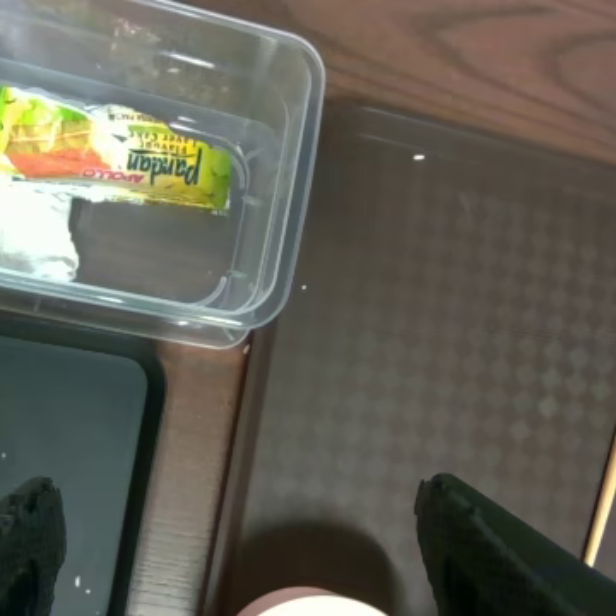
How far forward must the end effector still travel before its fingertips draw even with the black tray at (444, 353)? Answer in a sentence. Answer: Along the gripper's pointing direction, the black tray at (444, 353) lies ahead of the fingertips by 22.5 cm.
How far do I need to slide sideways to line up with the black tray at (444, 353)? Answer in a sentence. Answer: Lining my fingers up with the black tray at (444, 353) takes a sideways move of 12.8 cm to the right.
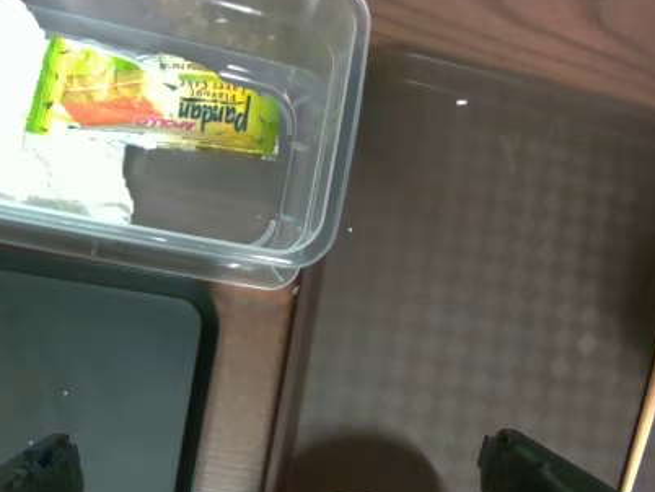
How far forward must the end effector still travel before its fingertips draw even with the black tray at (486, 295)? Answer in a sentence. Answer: Along the gripper's pointing direction, the black tray at (486, 295) lies ahead of the fingertips by 22.7 cm.
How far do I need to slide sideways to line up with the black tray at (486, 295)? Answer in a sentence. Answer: Lining my fingers up with the black tray at (486, 295) takes a sideways move of 13.3 cm to the right.
